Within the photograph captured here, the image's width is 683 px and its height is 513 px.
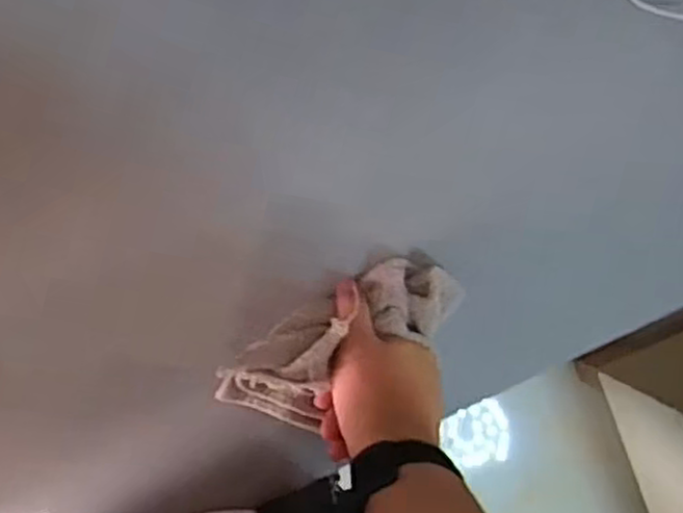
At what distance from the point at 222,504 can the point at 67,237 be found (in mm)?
224

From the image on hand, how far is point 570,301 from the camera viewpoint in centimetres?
77.3

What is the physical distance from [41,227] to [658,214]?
1.750 feet

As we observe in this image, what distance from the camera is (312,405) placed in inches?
21.84

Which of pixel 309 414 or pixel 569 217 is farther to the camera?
pixel 569 217

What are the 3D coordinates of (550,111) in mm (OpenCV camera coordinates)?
(219, -151, 772)

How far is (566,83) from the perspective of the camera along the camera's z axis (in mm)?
750

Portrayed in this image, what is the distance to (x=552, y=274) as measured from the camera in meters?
0.787

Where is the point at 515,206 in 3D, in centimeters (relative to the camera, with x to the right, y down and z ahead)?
(19.1, -5.5, 81.3)

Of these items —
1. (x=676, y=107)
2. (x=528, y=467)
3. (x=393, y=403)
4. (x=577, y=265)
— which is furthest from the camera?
(x=528, y=467)

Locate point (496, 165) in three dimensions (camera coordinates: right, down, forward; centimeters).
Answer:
(17.1, -10.0, 81.8)

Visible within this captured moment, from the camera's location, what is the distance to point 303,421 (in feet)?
1.821

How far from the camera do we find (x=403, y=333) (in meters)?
0.563

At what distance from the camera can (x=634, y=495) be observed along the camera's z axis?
1.322m

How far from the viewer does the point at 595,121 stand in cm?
74.0

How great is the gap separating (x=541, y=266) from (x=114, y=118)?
457 mm

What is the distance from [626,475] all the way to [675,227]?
31.37 inches

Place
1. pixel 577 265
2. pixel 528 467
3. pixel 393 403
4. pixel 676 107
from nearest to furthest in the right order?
pixel 393 403
pixel 676 107
pixel 577 265
pixel 528 467

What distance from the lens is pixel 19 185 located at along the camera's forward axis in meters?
0.570

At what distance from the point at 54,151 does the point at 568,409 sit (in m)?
1.158

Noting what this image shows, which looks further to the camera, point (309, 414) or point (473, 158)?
point (473, 158)

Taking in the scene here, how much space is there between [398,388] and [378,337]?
39 millimetres

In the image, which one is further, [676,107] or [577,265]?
[577,265]
